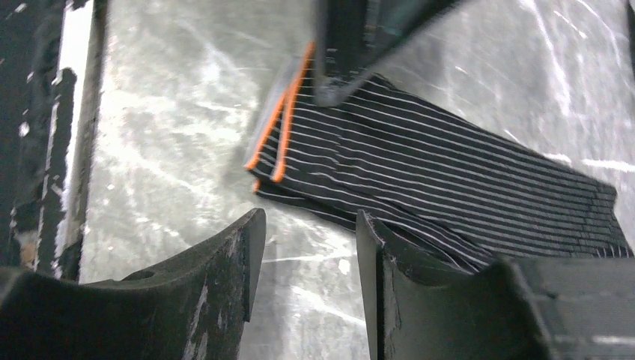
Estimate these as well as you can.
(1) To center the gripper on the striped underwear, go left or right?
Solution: right
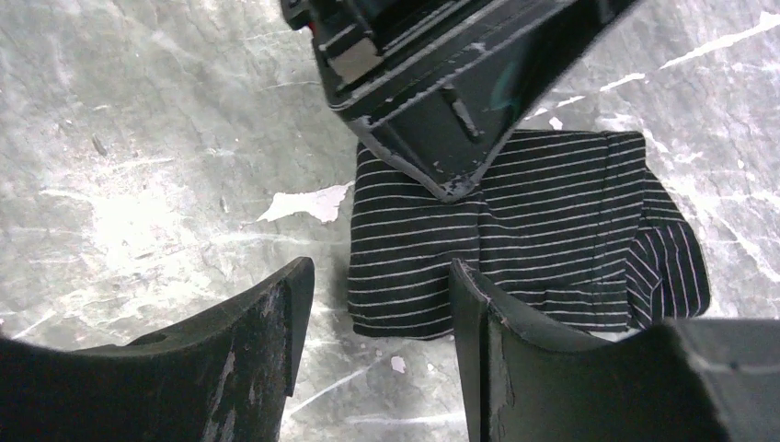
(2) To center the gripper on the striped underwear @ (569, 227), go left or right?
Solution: right
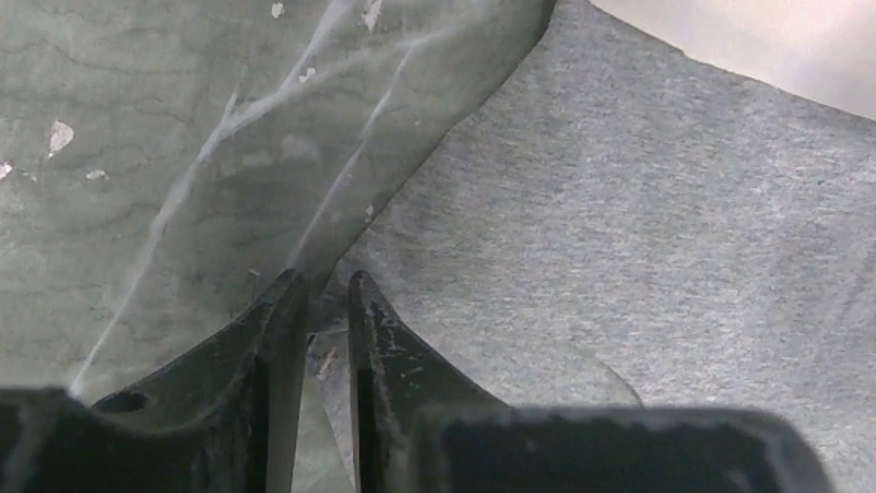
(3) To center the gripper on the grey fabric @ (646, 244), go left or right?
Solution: right
